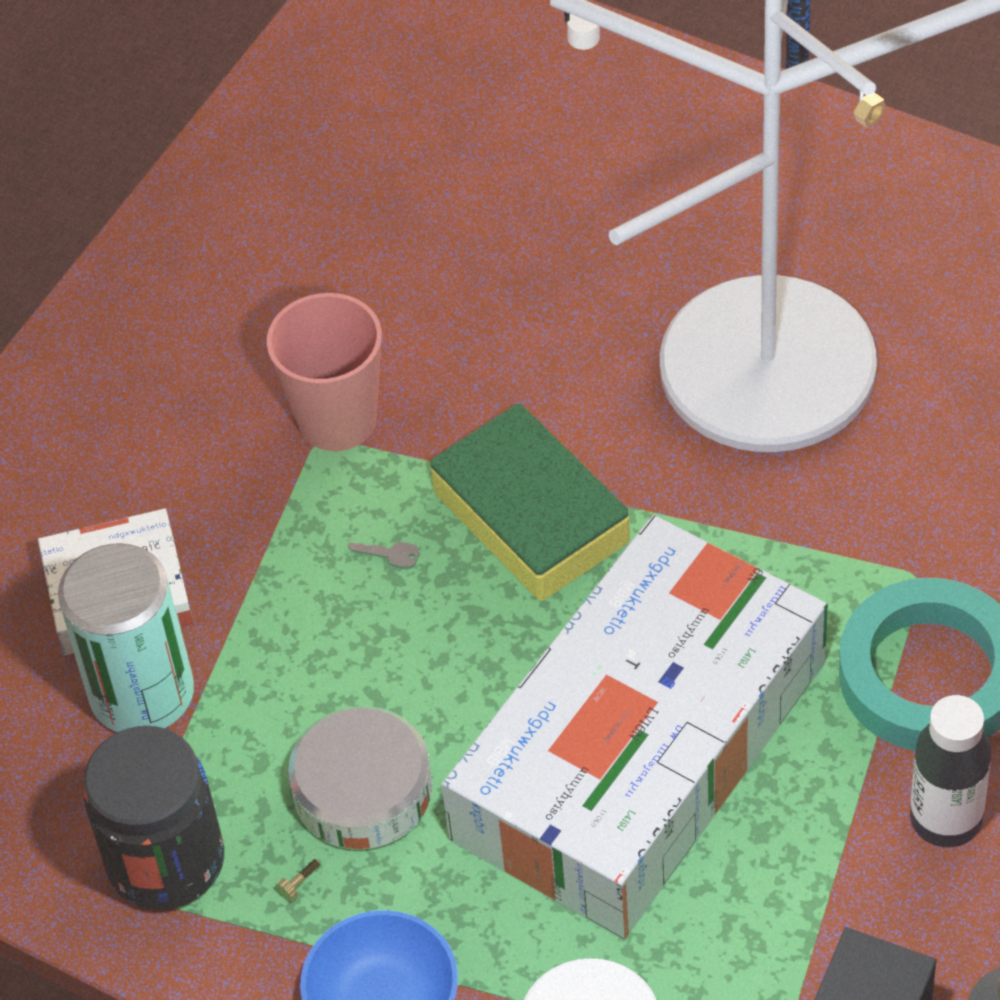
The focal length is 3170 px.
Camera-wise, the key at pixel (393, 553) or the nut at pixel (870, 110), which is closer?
The nut sits closer.

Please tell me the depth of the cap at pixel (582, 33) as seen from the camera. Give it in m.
That's 1.94 m.

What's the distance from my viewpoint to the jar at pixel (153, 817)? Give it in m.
Roughly 1.81 m from the viewpoint.

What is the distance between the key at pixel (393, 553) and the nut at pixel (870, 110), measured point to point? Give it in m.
Roughly 0.46 m.

